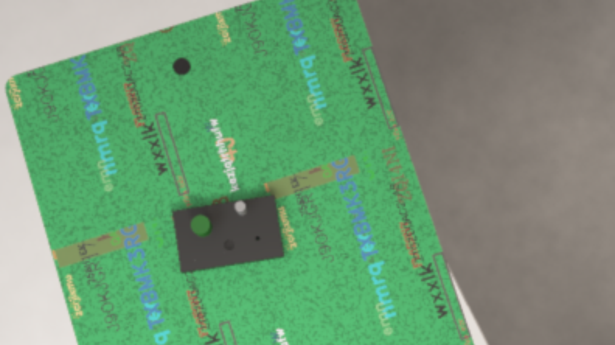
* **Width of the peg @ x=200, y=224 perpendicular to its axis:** 0.018 meters
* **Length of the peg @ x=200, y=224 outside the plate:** 0.023 meters
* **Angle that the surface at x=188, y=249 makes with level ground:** 0 deg
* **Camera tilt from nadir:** 11 deg
